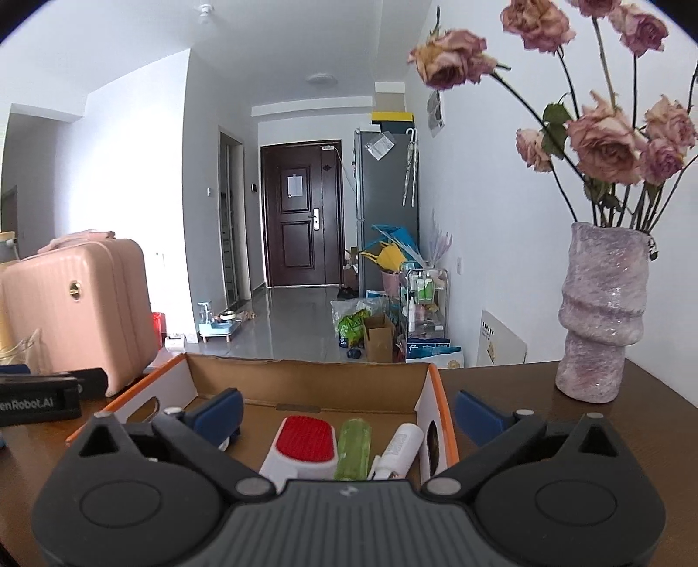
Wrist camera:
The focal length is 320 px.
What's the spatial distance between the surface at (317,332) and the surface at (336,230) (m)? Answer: My estimate is 2.062 meters.
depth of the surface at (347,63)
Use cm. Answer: It's roughly 262.5 centimeters from the lens.
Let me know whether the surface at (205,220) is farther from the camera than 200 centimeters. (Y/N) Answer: Y
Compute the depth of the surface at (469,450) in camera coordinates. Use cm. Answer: It's roughly 30.5 centimeters from the lens.
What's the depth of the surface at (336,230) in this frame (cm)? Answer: The depth is 448.6 centimeters.
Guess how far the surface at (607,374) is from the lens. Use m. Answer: About 0.330 meters.
